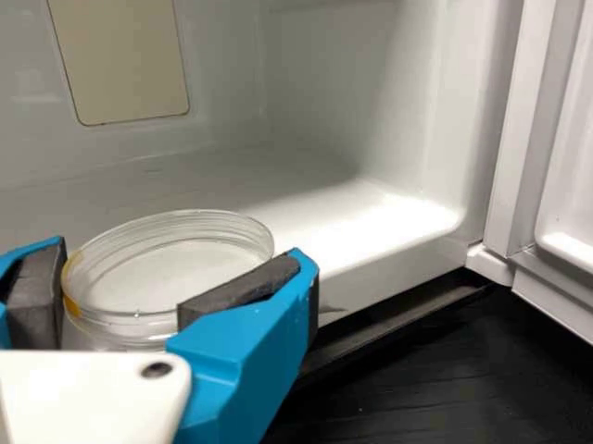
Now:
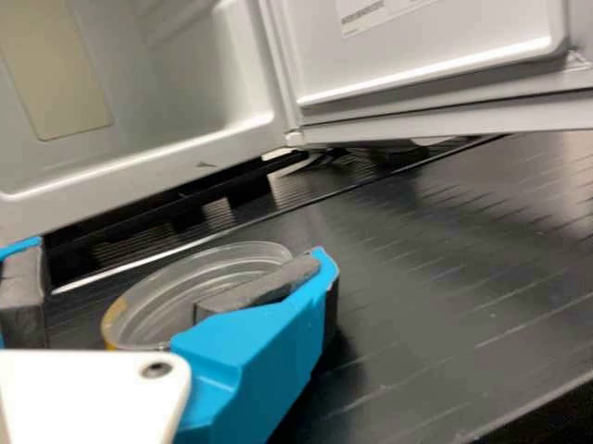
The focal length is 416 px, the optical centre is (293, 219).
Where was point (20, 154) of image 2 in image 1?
[52, 141]
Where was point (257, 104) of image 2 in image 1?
[435, 183]
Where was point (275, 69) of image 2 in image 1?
[502, 143]
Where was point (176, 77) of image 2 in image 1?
[294, 67]
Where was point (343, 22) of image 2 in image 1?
out of view
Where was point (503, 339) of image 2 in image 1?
out of view
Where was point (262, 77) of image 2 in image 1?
[470, 150]
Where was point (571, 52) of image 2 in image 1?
out of view
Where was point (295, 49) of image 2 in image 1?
[588, 141]
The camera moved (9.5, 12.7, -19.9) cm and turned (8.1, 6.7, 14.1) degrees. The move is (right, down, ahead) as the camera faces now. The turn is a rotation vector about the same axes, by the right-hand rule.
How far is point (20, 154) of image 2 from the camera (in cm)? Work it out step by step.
In image 1: (52, 141)
Lens distortion: small
Without the rotation = (52, 141) rotated by (-8.1, -6.7, -14.1) degrees = (-21, 268)
Disparity in y = 268 - 154 = 114 px
Pixels from centre = 268 - 219 = 49 px
Depth = (focal length * move down - pixels from centre * move ahead) / disparity = (416 * 12.7 - 49 * (-19.9)) / 114 = (5283.2 - (-975.1)) / 114 = 6258.3 / 114 = 54.9 cm
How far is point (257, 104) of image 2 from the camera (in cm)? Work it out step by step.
In image 1: (435, 183)
Lens distortion: small
Without the rotation = (435, 183) rotated by (-8.1, -6.7, -14.1) degrees = (377, 215)
Disparity in x = 377 - 257 = 120 px
Pixels from centre = 377 - 293 = 84 px
Depth = (focal length * move right - pixels from centre * move ahead) / disparity = (416 * 9.5 - 84 * (-19.9)) / 120 = (3952 - (-1671.6)) / 120 = 5623.6 / 120 = 46.9 cm
